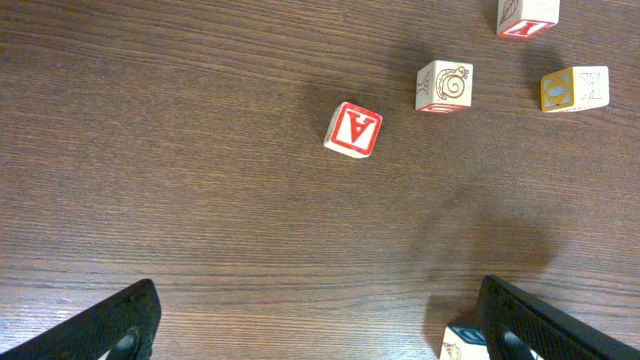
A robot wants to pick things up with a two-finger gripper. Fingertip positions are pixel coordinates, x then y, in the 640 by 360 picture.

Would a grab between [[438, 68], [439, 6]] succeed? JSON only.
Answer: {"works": false, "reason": "finger_hits_object"}

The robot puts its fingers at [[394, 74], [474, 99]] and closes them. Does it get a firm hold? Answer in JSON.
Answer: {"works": true}

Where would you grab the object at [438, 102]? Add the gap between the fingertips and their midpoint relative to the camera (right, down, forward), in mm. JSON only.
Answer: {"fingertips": [[425, 45], [442, 140]], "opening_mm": 76, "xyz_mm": [90, -69, 256]}

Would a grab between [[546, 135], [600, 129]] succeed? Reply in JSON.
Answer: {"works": false, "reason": "misses"}

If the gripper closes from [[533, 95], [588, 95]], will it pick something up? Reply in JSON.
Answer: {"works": true}

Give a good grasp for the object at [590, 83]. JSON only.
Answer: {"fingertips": [[552, 54], [576, 132]]}

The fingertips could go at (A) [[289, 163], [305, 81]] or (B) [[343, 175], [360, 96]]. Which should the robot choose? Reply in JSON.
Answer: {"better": "B", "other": "misses"}

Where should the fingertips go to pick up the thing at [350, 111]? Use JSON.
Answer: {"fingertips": [[314, 121], [379, 145]]}

